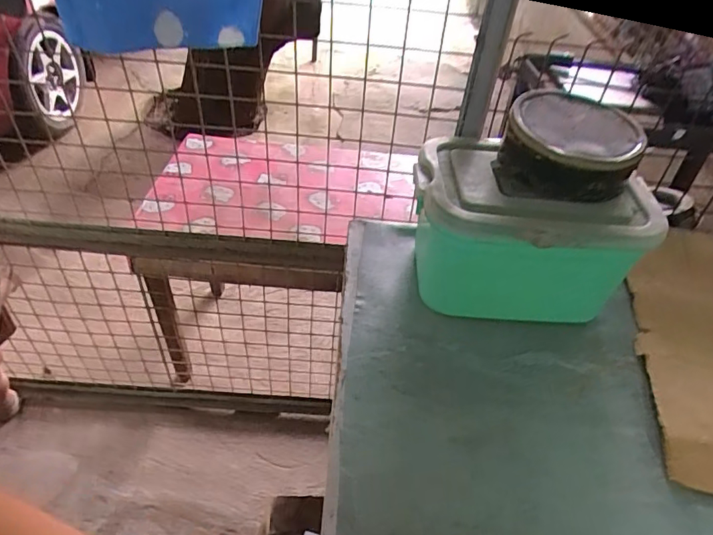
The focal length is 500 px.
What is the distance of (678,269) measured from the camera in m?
1.00

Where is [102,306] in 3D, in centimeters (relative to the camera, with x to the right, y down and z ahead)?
(-68.3, 10.5, 135.3)

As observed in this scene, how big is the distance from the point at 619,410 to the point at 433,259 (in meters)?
0.35

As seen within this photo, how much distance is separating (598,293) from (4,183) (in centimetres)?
118.4

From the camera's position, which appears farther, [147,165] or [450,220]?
[147,165]

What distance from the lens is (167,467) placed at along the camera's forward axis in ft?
4.86

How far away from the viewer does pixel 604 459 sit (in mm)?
683

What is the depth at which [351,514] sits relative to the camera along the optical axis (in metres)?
0.61

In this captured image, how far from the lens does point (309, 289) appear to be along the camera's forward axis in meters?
1.26

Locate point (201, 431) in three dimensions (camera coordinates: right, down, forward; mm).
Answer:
(-491, 521, 1599)

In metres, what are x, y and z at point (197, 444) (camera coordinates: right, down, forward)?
(-0.489, 0.545, 1.553)

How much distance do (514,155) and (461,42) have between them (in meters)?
0.26

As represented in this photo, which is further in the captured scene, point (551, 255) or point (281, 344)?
point (281, 344)

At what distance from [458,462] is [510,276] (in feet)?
0.91

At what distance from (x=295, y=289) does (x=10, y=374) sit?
107.0cm

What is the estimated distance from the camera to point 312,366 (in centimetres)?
153.6

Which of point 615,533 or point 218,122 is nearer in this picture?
point 615,533

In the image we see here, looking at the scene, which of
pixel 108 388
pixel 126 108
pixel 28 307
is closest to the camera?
pixel 126 108

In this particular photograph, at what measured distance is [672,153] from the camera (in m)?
1.02

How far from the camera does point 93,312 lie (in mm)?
1371

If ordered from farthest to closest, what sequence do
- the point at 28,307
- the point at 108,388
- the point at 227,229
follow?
the point at 108,388 > the point at 28,307 > the point at 227,229

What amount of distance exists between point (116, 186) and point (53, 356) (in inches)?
30.85

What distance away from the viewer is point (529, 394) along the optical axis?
0.75m
